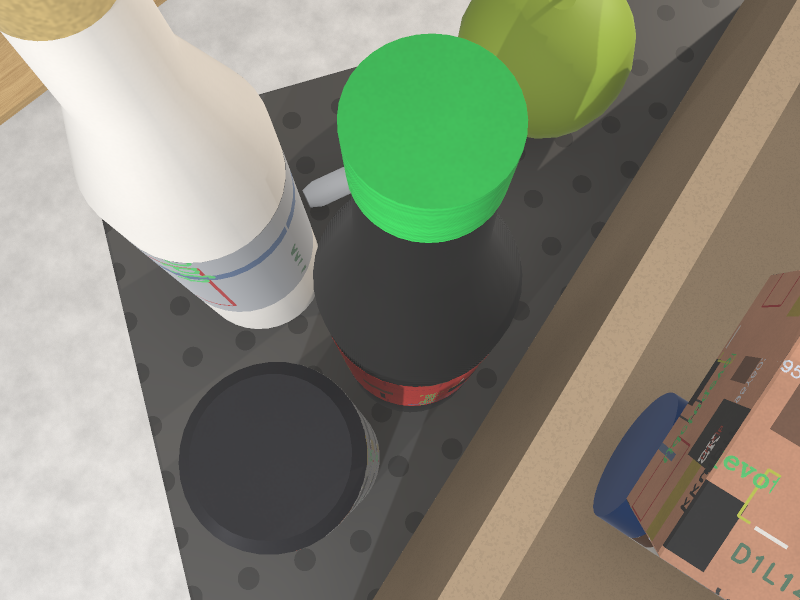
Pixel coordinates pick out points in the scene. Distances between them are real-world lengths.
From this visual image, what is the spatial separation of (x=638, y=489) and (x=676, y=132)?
0.142 metres

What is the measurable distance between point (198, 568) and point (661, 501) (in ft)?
0.665

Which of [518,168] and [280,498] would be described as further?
[518,168]

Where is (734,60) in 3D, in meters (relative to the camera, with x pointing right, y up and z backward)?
(0.115, 0.082, -0.240)

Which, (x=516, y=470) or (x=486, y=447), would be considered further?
(x=486, y=447)

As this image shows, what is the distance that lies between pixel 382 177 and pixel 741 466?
0.490 ft

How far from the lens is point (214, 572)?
31.2 cm

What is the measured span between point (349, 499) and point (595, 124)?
0.823 feet

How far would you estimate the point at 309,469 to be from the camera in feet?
0.629

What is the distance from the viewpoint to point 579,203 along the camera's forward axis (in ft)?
1.152

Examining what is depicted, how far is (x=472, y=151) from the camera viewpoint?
108 mm

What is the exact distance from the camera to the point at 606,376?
0.162 m

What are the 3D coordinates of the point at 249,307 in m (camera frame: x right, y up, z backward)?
(-0.063, -0.003, -0.291)

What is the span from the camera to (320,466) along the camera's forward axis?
0.192 meters

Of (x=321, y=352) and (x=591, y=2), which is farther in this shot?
(x=321, y=352)

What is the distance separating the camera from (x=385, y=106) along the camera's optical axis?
0.110 metres

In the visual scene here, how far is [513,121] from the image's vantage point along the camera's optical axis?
0.109m
